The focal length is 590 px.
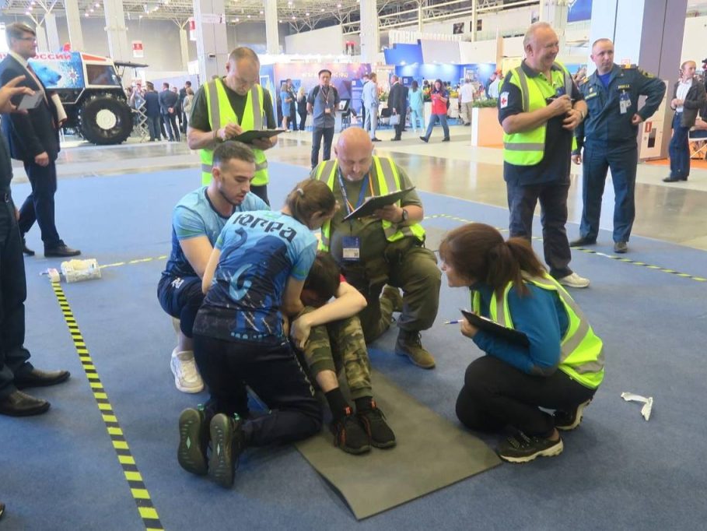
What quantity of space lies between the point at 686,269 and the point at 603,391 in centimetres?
219

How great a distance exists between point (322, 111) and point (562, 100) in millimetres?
6644

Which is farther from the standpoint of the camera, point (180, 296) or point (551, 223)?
point (551, 223)

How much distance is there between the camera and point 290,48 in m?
39.4

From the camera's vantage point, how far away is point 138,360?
120 inches

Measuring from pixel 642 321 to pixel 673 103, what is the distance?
5.77 m

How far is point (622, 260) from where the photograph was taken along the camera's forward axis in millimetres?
4614

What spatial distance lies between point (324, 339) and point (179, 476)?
0.74 meters

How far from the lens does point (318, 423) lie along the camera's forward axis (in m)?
2.31

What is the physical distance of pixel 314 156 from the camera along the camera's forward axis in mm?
9845

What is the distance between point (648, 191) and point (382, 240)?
18.0 ft

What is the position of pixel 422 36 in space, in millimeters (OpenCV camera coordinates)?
(3415, -11323, 29384)

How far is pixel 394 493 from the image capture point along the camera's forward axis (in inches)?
78.5

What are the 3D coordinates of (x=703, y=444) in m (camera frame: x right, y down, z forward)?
(1.32, 0.67, 2.25)

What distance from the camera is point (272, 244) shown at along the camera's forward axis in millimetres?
2114

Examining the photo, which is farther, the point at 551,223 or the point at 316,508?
the point at 551,223

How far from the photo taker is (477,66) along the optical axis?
916 inches

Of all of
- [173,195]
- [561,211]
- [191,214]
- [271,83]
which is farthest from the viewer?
[271,83]

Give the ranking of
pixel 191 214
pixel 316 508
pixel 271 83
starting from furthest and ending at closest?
pixel 271 83
pixel 191 214
pixel 316 508

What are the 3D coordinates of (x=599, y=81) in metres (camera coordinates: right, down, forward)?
(2.02, -1.51, 4.91)

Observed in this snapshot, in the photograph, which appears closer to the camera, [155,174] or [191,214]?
[191,214]

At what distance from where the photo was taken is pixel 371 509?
1913mm

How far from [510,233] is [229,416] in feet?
8.03
